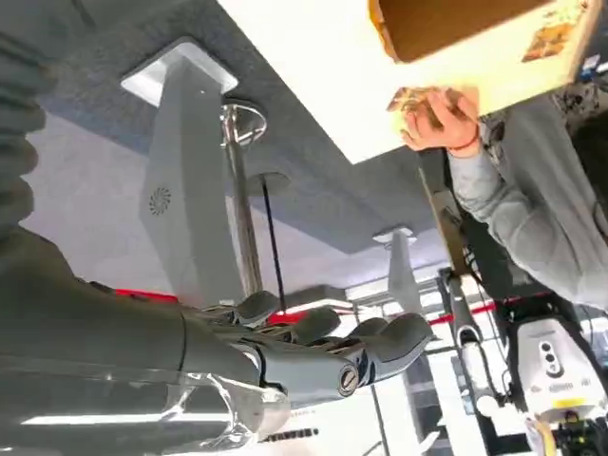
Operator: what is distance between pixel [373, 130] and pixel [45, 140]
Options: 11 ft | 5 ft
Robot: 5 ft
Operator: does pixel [533, 174] sit further than 1.7 ft away from the lens
Options: Yes | No
Robot: Yes
Operator: Which object has the greater depth, pixel [214, 274] or pixel [516, 328]?
Options: pixel [214, 274] | pixel [516, 328]
Robot: pixel [516, 328]
Operator: Tell me the distance from the viewpoint to pixel [217, 178].
Options: 1 ft | 4 ft | 8 ft | 3 ft
Robot: 4 ft
